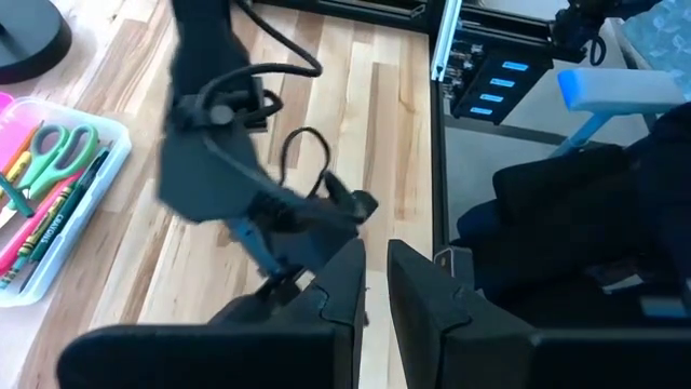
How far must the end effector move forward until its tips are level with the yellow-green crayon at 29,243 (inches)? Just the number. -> 8.9
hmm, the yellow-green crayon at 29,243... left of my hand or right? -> left
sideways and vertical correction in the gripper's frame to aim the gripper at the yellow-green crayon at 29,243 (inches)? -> 13.5 left; 4.5 down
